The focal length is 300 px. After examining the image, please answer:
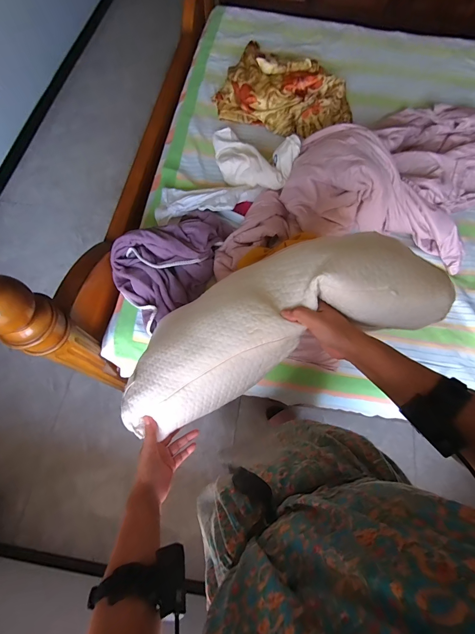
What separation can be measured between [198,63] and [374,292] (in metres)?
1.422

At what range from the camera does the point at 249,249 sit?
88.4 cm

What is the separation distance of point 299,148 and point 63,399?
1.368m

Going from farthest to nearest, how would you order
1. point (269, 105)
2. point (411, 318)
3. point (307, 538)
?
point (269, 105) > point (411, 318) > point (307, 538)

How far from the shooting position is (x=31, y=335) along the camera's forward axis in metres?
0.617

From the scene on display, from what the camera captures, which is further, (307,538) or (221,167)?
(221,167)

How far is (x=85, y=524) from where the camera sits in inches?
47.18

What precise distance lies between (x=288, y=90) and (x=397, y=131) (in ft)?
1.377

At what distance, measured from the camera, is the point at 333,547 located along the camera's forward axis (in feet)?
0.827

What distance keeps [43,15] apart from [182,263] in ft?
7.537

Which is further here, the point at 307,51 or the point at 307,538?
the point at 307,51

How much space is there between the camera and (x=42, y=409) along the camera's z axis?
133.1cm

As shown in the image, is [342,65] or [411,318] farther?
[342,65]

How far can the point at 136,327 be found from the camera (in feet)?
2.811

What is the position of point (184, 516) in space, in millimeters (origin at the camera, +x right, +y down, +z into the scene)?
(-207, 787, 1197)

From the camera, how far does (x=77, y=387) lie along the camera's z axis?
4.447 feet

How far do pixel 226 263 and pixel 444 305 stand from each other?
0.596 meters

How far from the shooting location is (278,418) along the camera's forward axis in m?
1.344

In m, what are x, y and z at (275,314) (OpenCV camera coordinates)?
(0.057, -0.004, 0.457)

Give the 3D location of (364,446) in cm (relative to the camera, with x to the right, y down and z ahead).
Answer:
(20.7, 21.1, 49.5)

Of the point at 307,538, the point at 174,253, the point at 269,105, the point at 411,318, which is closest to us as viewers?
the point at 307,538

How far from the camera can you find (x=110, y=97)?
6.833 ft

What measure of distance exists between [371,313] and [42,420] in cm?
144.4
